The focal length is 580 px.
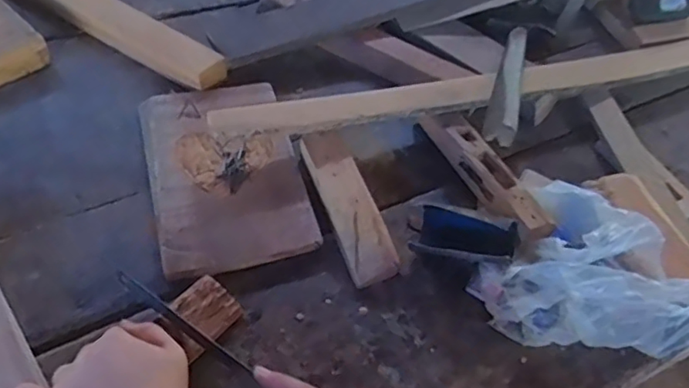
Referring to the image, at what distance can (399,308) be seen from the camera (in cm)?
57.0

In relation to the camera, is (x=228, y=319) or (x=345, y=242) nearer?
(x=228, y=319)

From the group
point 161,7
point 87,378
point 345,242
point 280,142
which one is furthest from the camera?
point 161,7

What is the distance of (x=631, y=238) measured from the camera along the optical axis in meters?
0.537

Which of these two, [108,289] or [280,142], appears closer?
[108,289]

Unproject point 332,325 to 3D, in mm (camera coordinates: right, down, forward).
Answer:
(-10, 122, 551)

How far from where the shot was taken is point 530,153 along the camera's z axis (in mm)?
704

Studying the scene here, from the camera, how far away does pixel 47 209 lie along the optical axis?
1.964 feet

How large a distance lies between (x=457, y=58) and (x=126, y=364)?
1.734 ft

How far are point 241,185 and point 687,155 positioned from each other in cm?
57.2

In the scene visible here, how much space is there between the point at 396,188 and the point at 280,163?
0.132 meters

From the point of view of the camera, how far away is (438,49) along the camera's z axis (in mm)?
754

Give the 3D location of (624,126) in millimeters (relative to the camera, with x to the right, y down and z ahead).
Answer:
(353, -85, 718)

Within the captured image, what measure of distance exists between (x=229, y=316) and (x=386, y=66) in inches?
15.03

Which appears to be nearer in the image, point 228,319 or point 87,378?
point 87,378

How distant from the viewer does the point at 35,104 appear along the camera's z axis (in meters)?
0.679

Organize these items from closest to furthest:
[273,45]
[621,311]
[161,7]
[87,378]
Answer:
[87,378]
[621,311]
[273,45]
[161,7]

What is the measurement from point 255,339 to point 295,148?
0.707ft

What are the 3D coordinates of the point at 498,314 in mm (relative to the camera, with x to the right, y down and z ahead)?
(146, 114, 550)

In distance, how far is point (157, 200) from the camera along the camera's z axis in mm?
598

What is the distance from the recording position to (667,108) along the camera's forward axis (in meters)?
0.772

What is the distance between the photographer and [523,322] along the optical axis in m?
0.542

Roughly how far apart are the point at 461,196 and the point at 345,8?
0.322 meters
